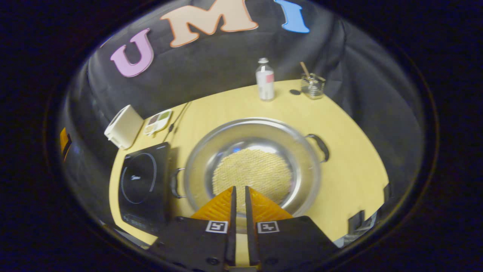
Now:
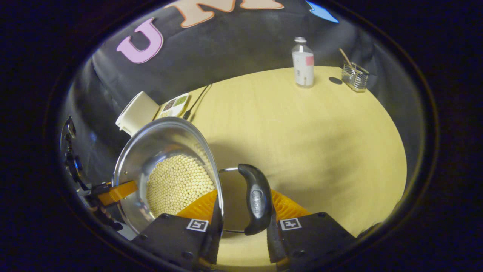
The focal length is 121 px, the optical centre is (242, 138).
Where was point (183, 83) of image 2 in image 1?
[166, 99]
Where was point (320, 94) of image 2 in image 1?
[280, 105]
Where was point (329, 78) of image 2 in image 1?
[290, 90]
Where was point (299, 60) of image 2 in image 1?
[261, 78]
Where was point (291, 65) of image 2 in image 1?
[256, 82]
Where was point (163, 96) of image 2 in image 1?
[148, 110]
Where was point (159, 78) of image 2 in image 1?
[146, 94]
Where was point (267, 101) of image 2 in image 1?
[237, 114]
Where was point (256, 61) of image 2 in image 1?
[229, 80]
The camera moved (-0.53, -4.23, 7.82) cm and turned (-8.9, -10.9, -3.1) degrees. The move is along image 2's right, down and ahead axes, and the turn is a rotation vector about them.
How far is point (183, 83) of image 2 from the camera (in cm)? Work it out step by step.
Same point in image 1: (166, 99)
Lens distortion: too large to triangulate
Depth by eye ≈ 47.4 cm
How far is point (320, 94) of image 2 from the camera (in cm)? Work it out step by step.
Same point in image 1: (280, 105)
Lens distortion: too large to triangulate
Depth by eye ≈ 29.1 cm
